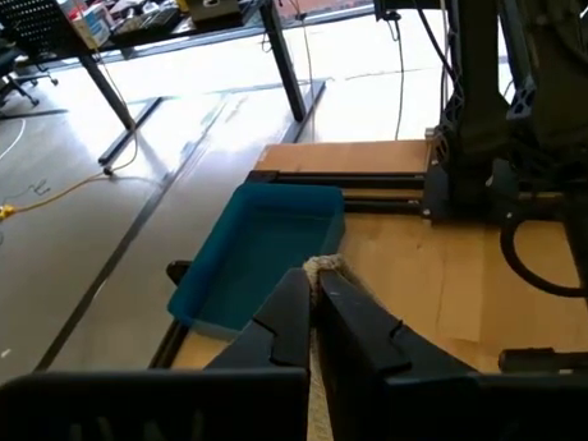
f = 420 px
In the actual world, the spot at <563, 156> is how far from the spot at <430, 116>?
2.04 m or so.
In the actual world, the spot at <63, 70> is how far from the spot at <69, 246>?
3.18 m or so.
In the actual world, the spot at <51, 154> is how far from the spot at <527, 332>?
3.61 m or so.
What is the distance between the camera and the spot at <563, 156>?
I'd say 0.31 m.
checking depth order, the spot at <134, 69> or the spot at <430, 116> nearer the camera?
Should be the spot at <430, 116>.
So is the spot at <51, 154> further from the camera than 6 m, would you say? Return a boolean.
false
